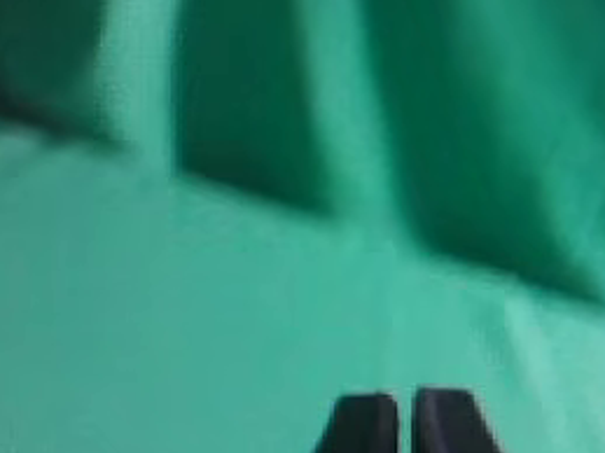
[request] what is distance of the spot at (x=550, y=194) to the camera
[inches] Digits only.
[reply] 31.2
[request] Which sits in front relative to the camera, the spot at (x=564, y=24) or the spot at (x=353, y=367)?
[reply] spot at (x=353, y=367)
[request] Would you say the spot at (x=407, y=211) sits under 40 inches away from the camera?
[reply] Yes
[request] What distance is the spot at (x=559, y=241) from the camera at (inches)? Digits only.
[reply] 31.8
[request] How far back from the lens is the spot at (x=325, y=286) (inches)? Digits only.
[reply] 27.7
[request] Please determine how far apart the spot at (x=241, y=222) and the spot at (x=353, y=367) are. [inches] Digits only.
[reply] 5.9
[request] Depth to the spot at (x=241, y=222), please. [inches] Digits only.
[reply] 29.1
